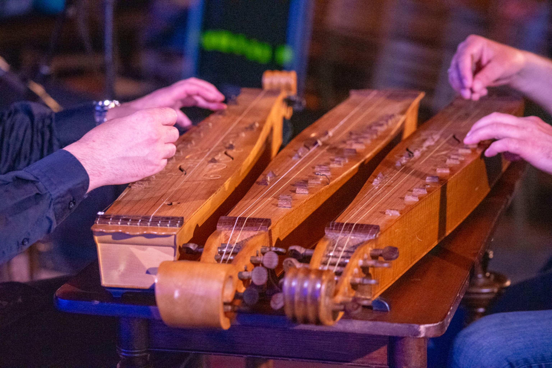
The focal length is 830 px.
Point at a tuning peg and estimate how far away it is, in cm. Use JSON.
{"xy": [372, 264], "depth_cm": 106.6}
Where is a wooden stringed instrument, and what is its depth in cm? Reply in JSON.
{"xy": [283, 207], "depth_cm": 118.8}
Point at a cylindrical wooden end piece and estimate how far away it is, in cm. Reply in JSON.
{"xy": [195, 293], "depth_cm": 102.3}
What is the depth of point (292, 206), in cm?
119.2
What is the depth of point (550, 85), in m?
1.651
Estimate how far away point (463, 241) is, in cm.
129.5
